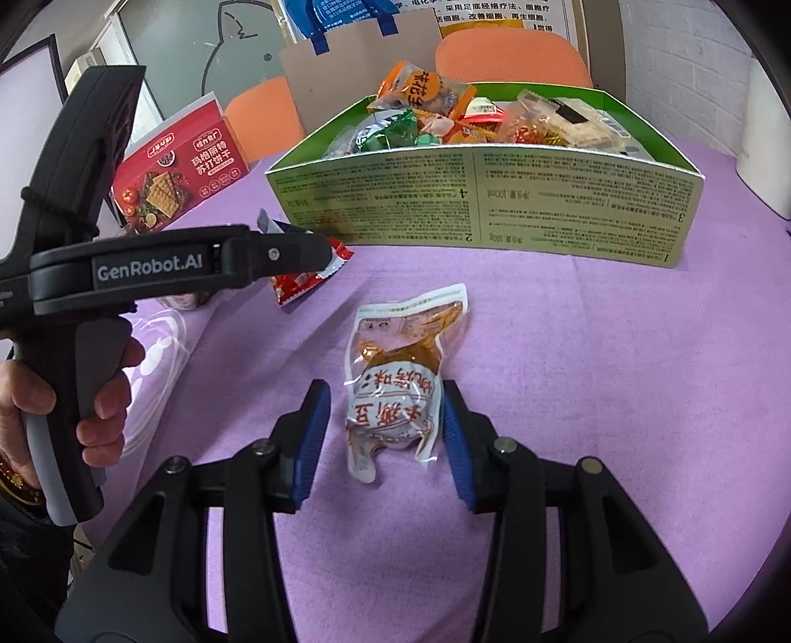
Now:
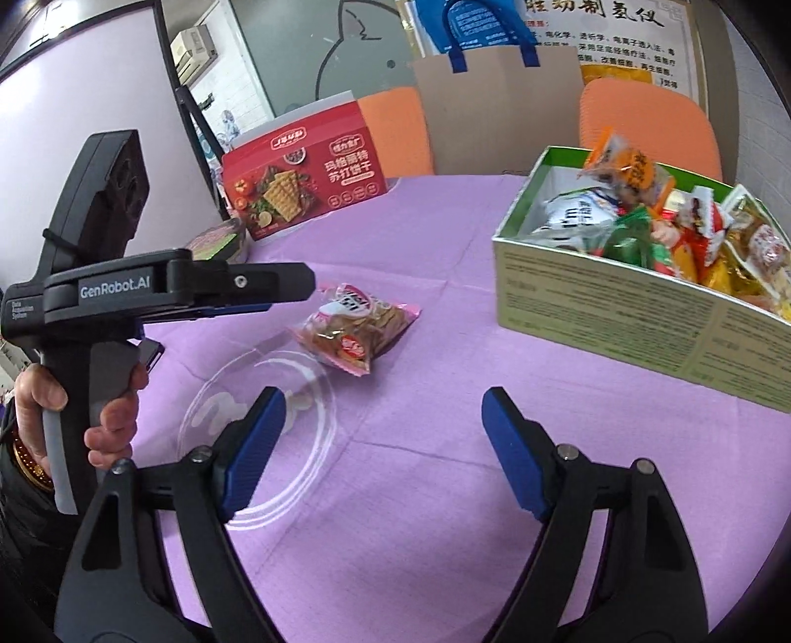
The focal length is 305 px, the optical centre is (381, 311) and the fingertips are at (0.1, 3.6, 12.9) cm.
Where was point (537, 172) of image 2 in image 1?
[340, 118]
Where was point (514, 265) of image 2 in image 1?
[285, 188]
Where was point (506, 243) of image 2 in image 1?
[273, 173]
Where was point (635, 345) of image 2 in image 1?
[411, 224]
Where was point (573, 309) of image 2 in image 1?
[342, 209]
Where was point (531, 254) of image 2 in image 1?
[291, 174]
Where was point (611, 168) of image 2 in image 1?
[397, 94]
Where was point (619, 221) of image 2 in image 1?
[385, 128]
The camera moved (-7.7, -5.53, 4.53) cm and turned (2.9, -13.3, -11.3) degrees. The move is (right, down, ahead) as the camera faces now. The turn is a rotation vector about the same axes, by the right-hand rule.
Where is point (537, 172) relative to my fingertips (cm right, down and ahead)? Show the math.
Same point in image 1: (340, 118)
Lens distortion: too large to triangulate
Estimated depth ~ 21.5 cm
Right of the camera ~ 13.2 cm
Down from the camera ~ -11.8 cm
Offset = (right, down, depth) - fingertips = (13.2, -11.8, 21.5) - (0.1, 3.6, 12.9) = (13.1, -15.4, 8.6) cm
Is that point where the fingertips would close? no
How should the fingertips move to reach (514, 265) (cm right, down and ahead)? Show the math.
Same point in image 1: (285, 188)
Lens distortion: too large to triangulate
Estimated depth ~ 15.5 cm
Right of the camera ~ 7.3 cm
Down from the camera ~ -2.5 cm
Offset = (right, down, depth) - fingertips = (7.3, -2.5, 15.5) - (0.1, 3.6, 12.9) = (7.2, -6.1, 2.6) cm
Is that point where the fingertips would close? no
